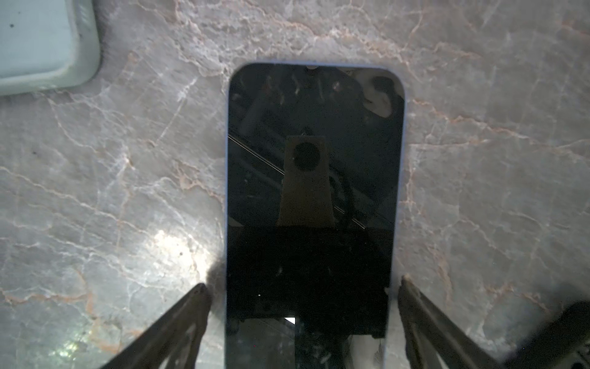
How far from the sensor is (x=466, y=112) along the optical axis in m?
0.09

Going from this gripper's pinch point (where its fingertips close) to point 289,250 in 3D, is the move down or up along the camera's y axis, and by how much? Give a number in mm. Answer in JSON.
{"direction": "up", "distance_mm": 20}

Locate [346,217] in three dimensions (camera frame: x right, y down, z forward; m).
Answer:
(0.020, 0.017, 0.094)

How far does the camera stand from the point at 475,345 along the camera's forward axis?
6.7cm

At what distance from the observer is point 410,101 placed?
0.305ft

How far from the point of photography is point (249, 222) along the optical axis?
9.3cm

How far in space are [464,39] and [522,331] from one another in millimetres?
132

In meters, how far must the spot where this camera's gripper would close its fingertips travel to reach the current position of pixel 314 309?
0.009

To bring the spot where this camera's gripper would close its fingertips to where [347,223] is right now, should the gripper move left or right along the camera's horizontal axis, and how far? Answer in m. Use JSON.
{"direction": "right", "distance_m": 0.021}

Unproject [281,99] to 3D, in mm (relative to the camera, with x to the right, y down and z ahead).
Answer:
(-9, -31, 91)

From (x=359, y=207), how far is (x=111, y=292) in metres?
0.12

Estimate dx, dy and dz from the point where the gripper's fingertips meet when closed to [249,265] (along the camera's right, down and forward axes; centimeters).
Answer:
(-2.3, -1.3, -0.1)

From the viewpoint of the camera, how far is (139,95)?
9.1 centimetres

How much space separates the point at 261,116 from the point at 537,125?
124mm

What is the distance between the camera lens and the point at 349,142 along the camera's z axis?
0.302 ft

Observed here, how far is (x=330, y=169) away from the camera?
3.63 inches

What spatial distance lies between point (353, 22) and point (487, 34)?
6.0 cm

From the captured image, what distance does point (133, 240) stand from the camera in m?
0.10

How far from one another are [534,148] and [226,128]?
14.0 cm

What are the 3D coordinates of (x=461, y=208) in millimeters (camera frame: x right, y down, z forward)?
(73, 14, 97)

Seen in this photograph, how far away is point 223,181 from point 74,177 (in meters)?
0.07

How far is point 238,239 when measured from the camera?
0.307 feet
